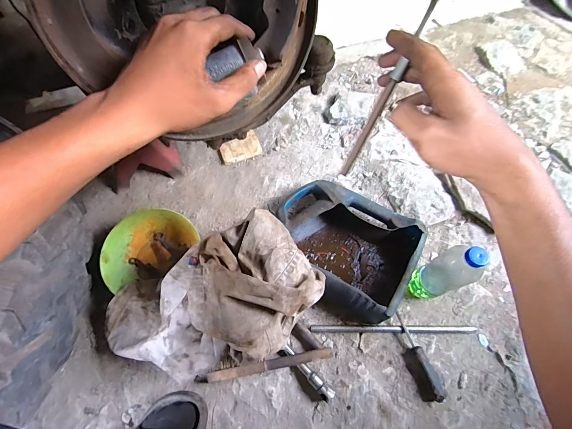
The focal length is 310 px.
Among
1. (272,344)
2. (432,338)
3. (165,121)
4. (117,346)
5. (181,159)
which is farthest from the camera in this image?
(181,159)

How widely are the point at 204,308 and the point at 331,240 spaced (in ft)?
1.154

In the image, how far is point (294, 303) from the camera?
471 millimetres

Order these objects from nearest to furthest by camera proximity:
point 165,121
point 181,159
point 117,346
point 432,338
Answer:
1. point 165,121
2. point 117,346
3. point 432,338
4. point 181,159

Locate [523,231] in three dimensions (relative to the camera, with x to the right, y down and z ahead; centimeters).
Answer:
(17.6, 1.2, 22.9)

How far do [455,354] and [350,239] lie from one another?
315 mm

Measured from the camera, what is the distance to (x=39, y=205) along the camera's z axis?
0.225m

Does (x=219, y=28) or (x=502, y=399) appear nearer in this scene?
(x=219, y=28)

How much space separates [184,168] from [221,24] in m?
0.572

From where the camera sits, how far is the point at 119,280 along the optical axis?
0.652 m

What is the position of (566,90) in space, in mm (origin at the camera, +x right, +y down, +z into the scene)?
(790, -350, 873)

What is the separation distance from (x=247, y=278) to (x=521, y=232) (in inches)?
12.49

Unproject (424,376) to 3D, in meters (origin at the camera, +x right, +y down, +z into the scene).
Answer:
(0.264, 0.309, 0.591)

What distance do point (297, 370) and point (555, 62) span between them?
111.0 cm

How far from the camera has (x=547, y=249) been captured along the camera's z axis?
0.219 metres

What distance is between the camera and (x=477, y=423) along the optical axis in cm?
57.6

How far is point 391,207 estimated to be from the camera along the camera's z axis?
762 millimetres

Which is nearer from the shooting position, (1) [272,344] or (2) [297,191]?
(1) [272,344]

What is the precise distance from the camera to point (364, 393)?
1.910 ft

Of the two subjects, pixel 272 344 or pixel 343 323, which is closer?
pixel 272 344

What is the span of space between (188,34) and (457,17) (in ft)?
3.680

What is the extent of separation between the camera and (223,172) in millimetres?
790

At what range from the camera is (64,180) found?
0.227 metres
